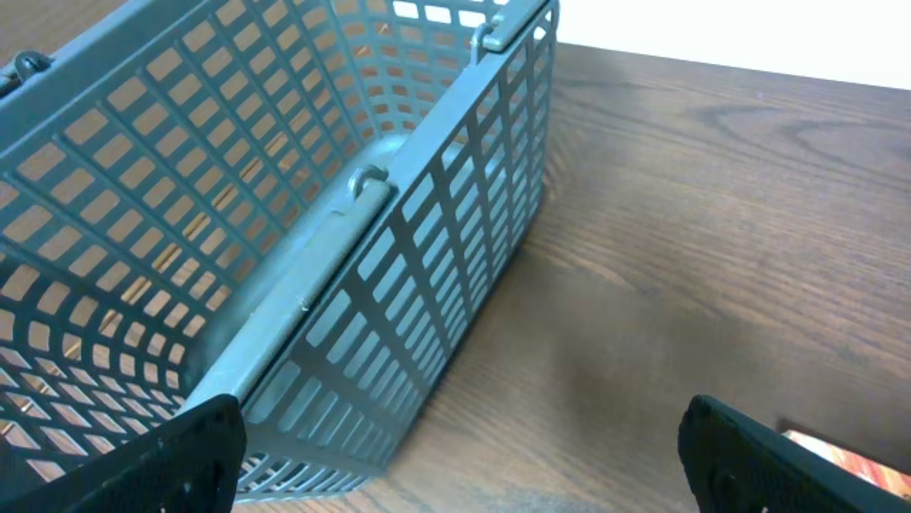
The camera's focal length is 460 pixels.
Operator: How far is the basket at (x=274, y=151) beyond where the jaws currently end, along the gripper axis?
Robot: 38.1 centimetres in the pointing direction.
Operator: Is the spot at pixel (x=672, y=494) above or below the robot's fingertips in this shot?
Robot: In the shot, the spot at pixel (x=672, y=494) is below the robot's fingertips.
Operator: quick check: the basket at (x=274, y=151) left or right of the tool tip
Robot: Confirmed: left.
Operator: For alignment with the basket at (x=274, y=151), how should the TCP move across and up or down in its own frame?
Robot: Move 18.3 centimetres left and 3.4 centimetres down.
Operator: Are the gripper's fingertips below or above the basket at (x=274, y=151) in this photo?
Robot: In the photo, the gripper's fingertips are below the basket at (x=274, y=151).
